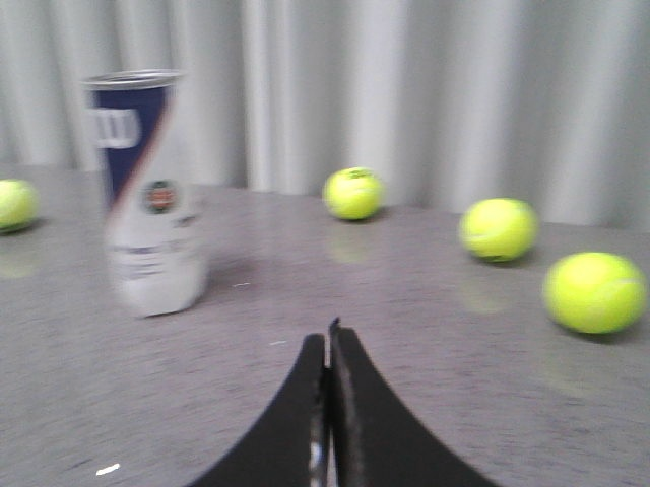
Is the surface at <317, 379> more in the foreground than the can at <147, 194>? Yes or no? Answer: yes
camera to the surface at <256, 271> distance pls
(Unit: cm) Round it. Answer: 53 centimetres
Is the surface at <624, 215> more than 100 centimetres from where the picture was taken? Yes or no? Answer: no
camera to the surface at <28, 354> distance pls
(Unit: cm) Round it. Answer: 41 centimetres
How far away does the surface at <465, 456> sit from the point where this was shot, in cm? Round it. Answer: 31 centimetres
